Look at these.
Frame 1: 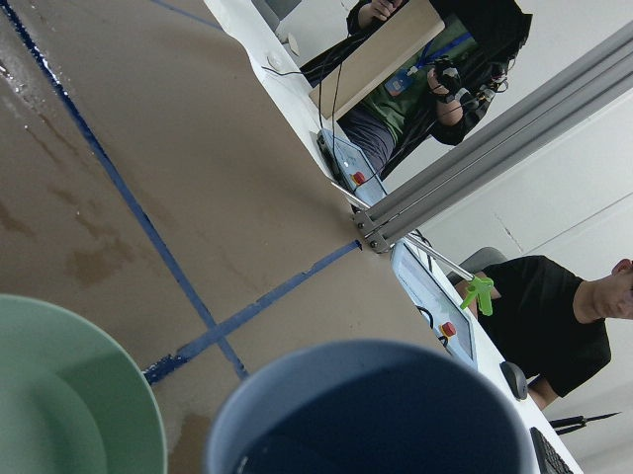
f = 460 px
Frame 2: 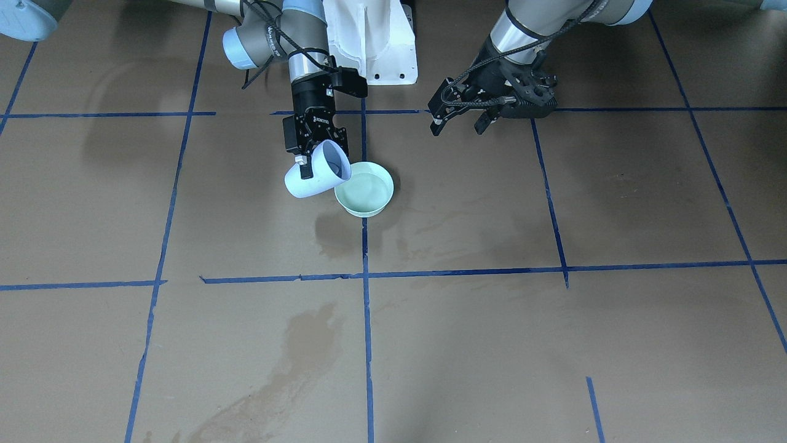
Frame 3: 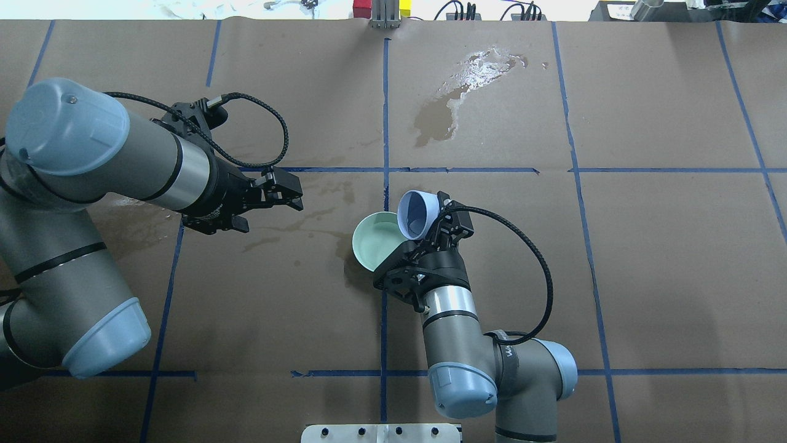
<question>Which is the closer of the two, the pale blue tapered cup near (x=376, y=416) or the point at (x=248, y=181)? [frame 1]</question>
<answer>the pale blue tapered cup near (x=376, y=416)</answer>
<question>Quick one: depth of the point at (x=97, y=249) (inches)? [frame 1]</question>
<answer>roughly 11.2 in</answer>
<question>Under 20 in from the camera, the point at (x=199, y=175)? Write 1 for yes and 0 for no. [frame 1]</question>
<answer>1</answer>
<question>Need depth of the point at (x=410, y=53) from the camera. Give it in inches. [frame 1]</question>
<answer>roughly 48.7 in</answer>
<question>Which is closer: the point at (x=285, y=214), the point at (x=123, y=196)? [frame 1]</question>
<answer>the point at (x=123, y=196)</answer>
